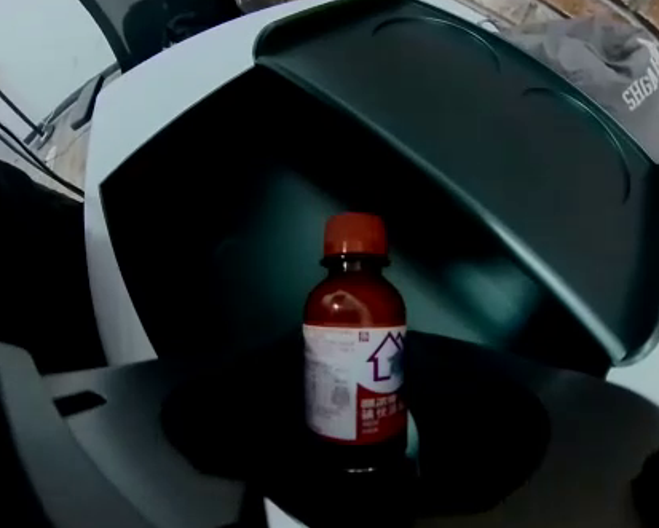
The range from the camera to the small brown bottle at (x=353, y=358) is 86 millimetres.
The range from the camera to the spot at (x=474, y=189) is 77 millimetres.
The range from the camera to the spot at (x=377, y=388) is 87 millimetres.
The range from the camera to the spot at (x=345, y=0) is 100 millimetres.
